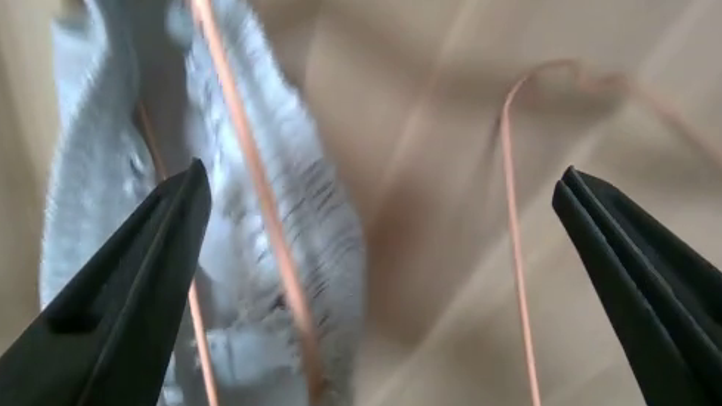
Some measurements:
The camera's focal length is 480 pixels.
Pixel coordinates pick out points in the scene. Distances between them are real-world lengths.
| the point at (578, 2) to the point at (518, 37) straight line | 4.0 cm |
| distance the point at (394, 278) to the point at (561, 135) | 26.4 cm |
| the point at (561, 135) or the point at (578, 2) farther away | the point at (561, 135) |
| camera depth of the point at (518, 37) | 32.1 cm |
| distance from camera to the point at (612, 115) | 35.1 cm |
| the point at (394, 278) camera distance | 56.3 cm |
